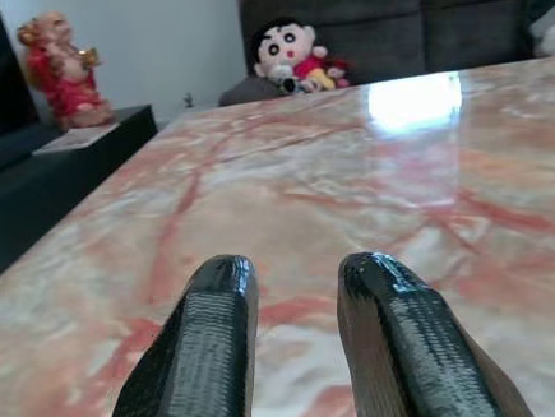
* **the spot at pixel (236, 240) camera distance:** 46.5 cm
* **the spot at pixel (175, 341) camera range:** 6.7 cm
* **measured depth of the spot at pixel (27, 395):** 31.2 cm
